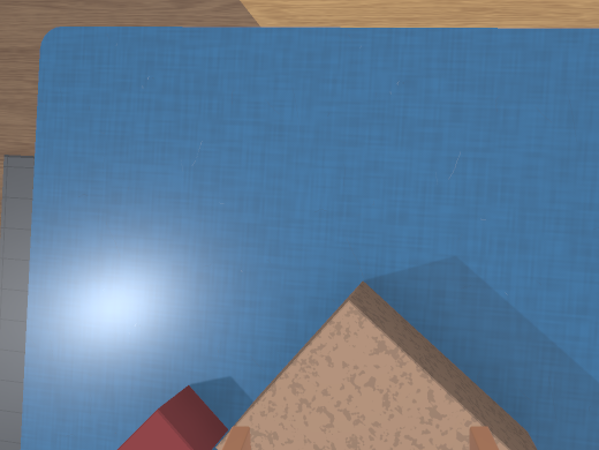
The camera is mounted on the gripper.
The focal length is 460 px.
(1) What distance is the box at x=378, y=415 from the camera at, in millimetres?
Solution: 243 millimetres.
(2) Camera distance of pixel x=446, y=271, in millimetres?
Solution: 304 millimetres.
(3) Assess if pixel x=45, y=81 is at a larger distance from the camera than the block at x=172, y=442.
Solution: Yes.
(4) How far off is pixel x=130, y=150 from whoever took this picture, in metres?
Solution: 0.358 metres.
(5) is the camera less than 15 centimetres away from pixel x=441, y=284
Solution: No.
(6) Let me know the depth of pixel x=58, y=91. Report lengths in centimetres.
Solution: 37.2 centimetres.
